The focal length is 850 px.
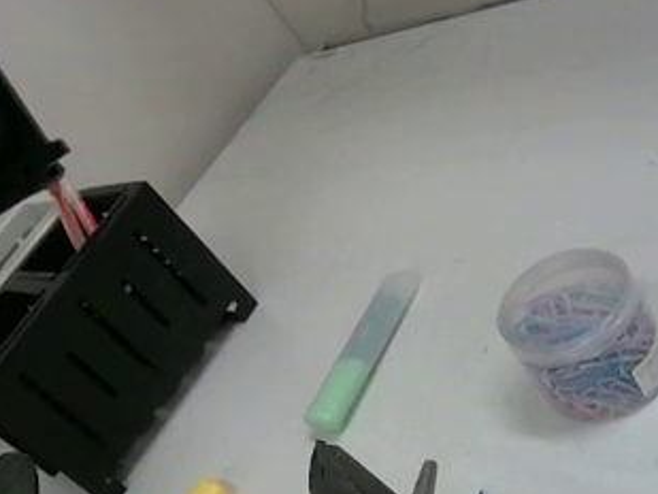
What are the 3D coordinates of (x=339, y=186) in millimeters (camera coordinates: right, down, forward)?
(6, -47, 686)

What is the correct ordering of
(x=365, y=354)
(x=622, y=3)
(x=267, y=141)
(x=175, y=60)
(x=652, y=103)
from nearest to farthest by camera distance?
(x=365, y=354)
(x=652, y=103)
(x=622, y=3)
(x=267, y=141)
(x=175, y=60)

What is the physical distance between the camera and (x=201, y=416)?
56.7 cm

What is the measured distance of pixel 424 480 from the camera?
415 mm

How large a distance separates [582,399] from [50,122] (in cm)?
60.0

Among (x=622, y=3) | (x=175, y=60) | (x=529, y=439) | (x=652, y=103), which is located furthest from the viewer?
(x=175, y=60)

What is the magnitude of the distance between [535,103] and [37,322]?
0.363 m

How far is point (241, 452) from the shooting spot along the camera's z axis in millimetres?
514

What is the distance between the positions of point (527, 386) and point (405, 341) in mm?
93

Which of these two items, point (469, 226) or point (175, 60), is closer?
point (469, 226)

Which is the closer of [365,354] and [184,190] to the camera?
[365,354]

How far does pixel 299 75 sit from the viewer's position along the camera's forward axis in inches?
35.69

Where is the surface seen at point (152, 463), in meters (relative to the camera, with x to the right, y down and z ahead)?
(-0.122, 0.149, 0.560)

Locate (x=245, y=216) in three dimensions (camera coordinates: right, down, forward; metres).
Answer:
(-0.074, -0.026, 0.745)

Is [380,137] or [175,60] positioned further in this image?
[175,60]

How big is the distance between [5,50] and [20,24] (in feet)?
0.096

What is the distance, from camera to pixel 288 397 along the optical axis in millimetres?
527

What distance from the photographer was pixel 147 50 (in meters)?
0.871

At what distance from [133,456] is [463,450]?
263 millimetres

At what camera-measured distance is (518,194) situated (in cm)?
54.3

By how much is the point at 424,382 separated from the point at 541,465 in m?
0.095

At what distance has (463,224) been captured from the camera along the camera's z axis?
554mm

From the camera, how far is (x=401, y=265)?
0.561 meters
